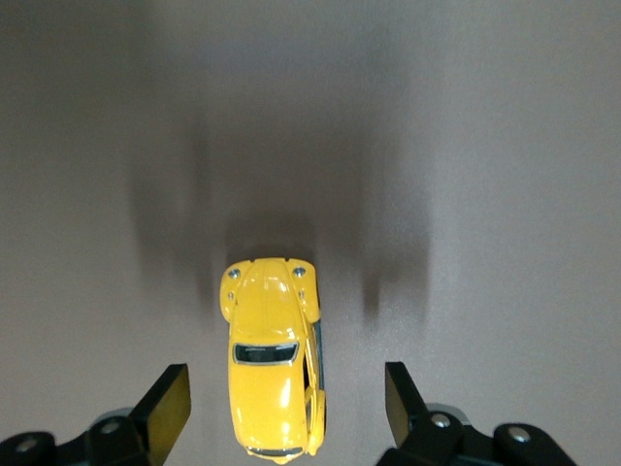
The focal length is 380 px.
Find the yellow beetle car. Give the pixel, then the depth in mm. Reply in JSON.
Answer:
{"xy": [274, 365], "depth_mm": 149}

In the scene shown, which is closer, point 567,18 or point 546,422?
point 567,18

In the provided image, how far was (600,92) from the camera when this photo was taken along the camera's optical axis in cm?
15.8

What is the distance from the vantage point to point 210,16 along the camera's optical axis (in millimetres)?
166

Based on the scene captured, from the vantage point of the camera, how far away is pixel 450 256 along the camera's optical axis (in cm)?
17.8

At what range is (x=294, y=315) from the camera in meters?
0.152

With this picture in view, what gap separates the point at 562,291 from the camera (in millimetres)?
174

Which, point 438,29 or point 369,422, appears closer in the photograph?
point 438,29

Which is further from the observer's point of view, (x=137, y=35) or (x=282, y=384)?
(x=137, y=35)

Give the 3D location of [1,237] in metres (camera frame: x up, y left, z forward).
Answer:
(-0.001, 0.162, 0.193)

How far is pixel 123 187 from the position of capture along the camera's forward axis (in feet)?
0.612

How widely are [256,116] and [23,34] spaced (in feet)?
0.378

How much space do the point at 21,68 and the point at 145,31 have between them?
0.210 feet

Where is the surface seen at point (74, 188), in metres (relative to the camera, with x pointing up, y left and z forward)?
(0.023, 0.121, 0.189)

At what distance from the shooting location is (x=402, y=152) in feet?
0.565

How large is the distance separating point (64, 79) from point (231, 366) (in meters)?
0.156

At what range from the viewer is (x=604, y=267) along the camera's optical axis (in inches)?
6.67

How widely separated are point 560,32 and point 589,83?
0.025m
